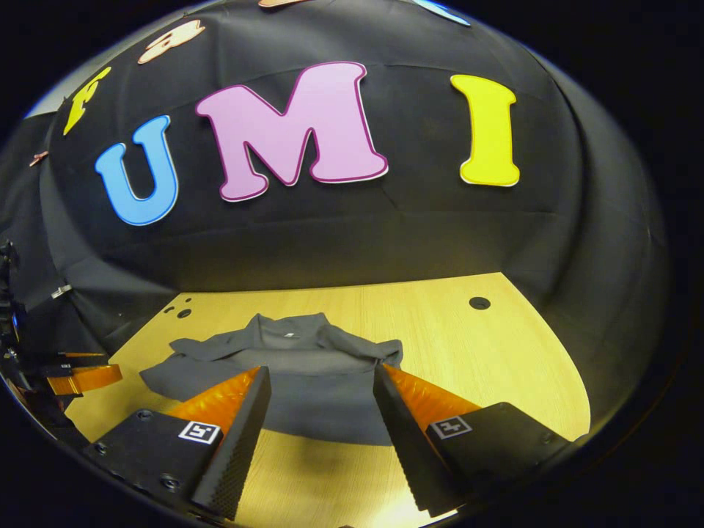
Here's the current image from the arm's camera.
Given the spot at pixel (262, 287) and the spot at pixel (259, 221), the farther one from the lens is the spot at pixel (262, 287).
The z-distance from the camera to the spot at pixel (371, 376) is 0.344 m.
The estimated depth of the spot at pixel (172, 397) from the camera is 0.286 m.
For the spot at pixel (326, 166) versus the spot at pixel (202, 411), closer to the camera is the spot at pixel (202, 411).
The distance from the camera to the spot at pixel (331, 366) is 0.379 m.
